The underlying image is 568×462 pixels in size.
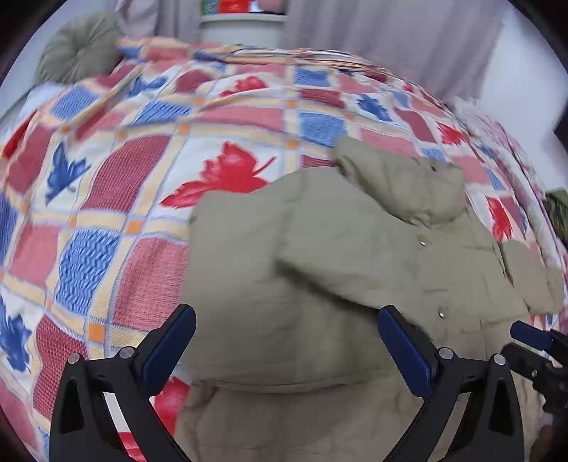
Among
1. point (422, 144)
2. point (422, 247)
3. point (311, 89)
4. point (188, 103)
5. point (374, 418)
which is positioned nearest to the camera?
point (374, 418)

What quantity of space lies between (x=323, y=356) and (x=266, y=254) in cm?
9.5

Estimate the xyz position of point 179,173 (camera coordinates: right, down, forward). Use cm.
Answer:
(-14.0, -9.2, 25.6)

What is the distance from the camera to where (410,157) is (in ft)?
1.06

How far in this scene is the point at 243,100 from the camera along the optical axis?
13.40 inches

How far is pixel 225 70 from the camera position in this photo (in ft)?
1.34

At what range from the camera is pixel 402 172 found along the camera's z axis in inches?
10.36

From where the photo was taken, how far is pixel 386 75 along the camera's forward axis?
57.5cm

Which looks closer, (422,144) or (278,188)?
(278,188)

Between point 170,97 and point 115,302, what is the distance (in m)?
0.37

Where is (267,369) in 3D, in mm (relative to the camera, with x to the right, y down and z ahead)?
(-13, 89, 138)

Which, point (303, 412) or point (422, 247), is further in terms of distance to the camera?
point (422, 247)

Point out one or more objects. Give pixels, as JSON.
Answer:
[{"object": "round grey-green cushion", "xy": [78, 46]}, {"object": "white shelf", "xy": [241, 25]}]

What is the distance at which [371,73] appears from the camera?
566mm

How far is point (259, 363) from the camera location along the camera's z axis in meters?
0.14

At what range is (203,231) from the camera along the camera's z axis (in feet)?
0.60

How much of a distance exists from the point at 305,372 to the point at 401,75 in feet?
3.73

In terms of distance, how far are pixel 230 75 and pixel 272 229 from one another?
0.46 meters
